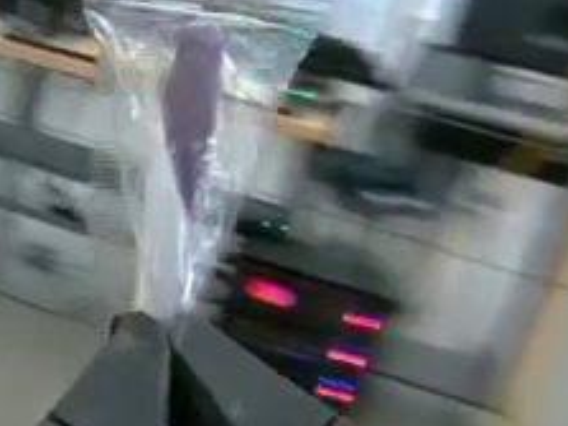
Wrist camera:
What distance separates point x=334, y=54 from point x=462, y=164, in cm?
Around 56.6cm, point to point.
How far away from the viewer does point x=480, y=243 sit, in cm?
About 377.4cm.
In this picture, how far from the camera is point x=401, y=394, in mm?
Roughly 2881mm from the viewpoint.
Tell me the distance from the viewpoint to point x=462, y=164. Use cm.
Somewhere near 293.5cm.
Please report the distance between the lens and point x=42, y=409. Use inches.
Depth: 79.7in.
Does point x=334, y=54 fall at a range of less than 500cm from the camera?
yes
